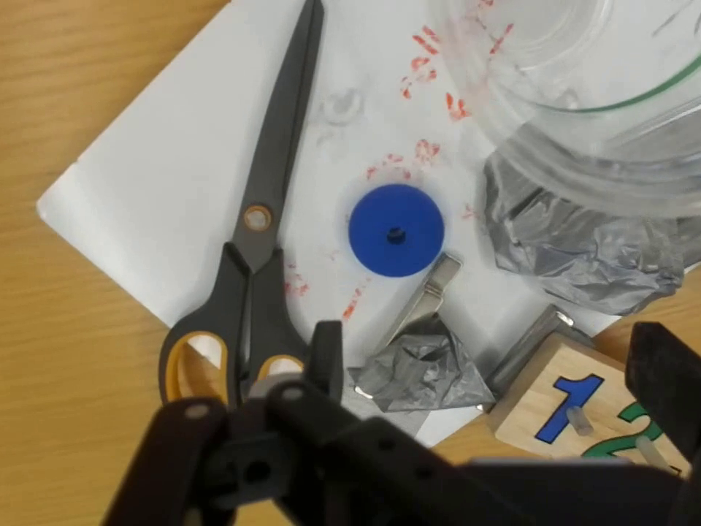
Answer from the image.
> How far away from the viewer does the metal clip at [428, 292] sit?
21.9 centimeters from the camera.
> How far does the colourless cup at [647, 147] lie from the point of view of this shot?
Roughly 19.5 centimeters from the viewpoint.
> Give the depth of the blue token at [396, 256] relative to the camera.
It's 21.1 centimeters away.
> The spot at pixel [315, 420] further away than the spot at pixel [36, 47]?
No
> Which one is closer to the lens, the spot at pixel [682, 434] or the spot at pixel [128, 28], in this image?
The spot at pixel [682, 434] is in front.
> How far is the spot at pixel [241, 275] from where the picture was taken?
21.6 centimeters from the camera.
